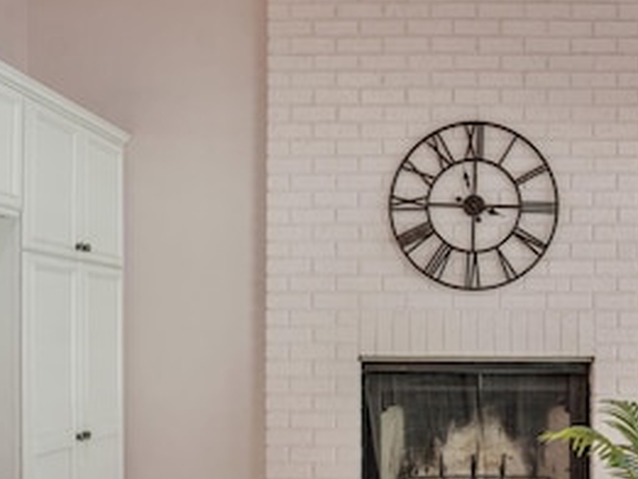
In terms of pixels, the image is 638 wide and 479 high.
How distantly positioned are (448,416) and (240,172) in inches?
57.9

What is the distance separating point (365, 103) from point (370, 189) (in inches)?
14.9

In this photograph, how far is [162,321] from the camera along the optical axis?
3976 millimetres

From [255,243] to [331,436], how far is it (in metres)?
0.95

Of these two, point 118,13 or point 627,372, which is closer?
point 627,372

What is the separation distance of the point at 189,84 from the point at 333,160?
2.60ft

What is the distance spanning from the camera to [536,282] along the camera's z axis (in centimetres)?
356

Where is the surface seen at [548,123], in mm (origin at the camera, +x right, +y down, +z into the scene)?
(1023, -517, 3631)

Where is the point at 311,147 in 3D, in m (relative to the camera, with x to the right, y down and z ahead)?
(-0.01, -0.40, 3.80)

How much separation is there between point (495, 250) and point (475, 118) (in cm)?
59

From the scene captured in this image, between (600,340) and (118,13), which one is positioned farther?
(118,13)

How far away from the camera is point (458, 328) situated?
11.8 ft

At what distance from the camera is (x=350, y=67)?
3807 mm

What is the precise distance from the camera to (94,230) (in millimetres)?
3768

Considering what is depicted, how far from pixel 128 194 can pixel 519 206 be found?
5.86ft

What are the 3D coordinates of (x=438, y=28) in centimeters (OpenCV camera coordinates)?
(55, -93, 375)

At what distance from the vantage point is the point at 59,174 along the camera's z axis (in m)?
3.52

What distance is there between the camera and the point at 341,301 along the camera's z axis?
12.2 ft

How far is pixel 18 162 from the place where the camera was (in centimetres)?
325

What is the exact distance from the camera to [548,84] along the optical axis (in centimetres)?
365
